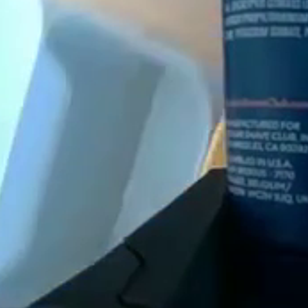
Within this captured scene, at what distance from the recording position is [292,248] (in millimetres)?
84

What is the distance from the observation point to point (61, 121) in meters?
0.346

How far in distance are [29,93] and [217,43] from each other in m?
0.107

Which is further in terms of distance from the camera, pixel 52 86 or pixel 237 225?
pixel 52 86

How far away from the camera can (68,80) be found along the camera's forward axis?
1.102ft

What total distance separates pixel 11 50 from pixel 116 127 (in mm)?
141

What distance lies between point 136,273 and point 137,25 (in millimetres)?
330

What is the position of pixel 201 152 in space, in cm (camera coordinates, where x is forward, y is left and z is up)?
(32.6, -2.8, 0.1)

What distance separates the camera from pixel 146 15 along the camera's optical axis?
376mm

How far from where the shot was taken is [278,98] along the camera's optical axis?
0.264 feet

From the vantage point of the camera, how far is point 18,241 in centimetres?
36.4

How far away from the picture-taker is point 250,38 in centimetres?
8.1

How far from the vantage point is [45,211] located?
1.197 ft

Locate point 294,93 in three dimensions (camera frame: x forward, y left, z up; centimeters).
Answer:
(7.9, -2.0, 0.8)

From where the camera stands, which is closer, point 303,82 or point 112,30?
point 303,82

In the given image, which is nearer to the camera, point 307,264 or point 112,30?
point 307,264

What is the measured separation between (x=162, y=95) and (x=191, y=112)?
29 mm

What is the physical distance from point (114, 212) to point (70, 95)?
89mm

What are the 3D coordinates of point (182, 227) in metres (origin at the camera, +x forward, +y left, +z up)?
(0.081, -0.004, -0.010)

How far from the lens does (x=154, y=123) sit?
36.4 centimetres

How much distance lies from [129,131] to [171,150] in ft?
0.115
